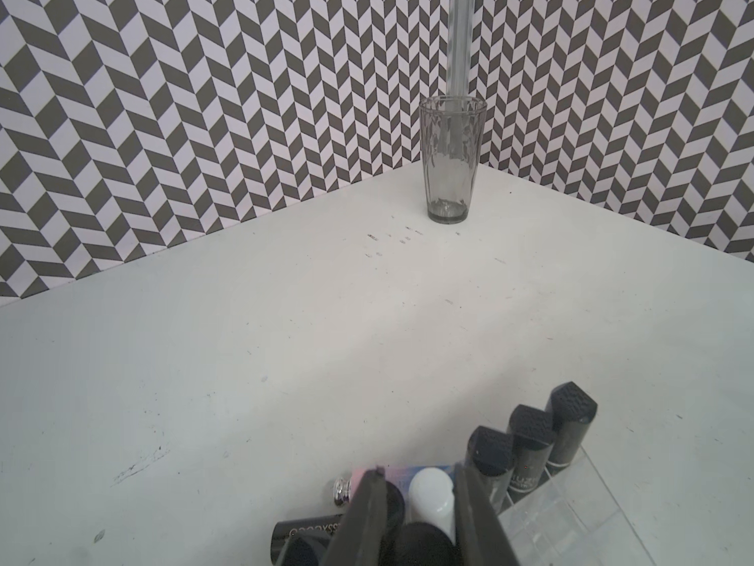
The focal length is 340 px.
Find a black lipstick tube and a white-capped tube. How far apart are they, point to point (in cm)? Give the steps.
Black lipstick tube: pixel (417, 544), depth ≈ 6.4 cm
White-capped tube: pixel (431, 494), depth ≈ 7.9 cm
Gap in the image plane ≈ 0.4 cm
Depth gap = 7.9 - 6.4 = 1.5 cm
Distance = √(gap in the image plane² + depth gap²) = √(0.4² + 1.5²) = 1.6 cm
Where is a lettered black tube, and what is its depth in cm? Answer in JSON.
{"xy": [318, 523], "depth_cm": 19.8}
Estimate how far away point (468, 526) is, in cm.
6.4
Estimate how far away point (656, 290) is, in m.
0.37
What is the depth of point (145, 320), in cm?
34.5
